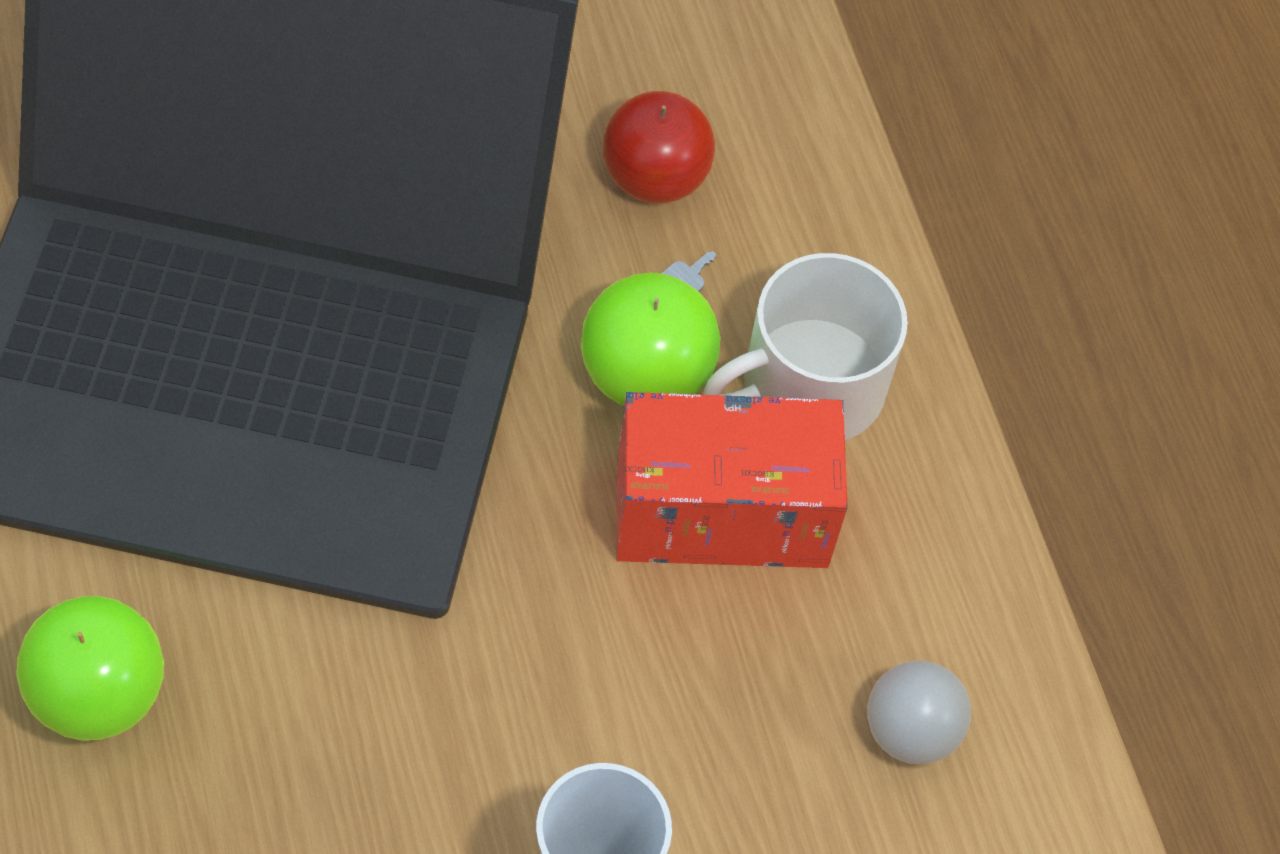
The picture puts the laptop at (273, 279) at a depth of 4.9 ft.
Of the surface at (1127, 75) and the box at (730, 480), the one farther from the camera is the surface at (1127, 75).
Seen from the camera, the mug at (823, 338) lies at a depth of 5.0 ft.
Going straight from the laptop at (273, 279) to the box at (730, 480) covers 1.0 ft.
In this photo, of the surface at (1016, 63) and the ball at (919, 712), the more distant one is the surface at (1016, 63).
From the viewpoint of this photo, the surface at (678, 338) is 4.7 ft away.
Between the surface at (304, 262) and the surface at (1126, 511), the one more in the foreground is the surface at (304, 262).
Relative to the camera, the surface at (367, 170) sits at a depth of 4.8 ft.
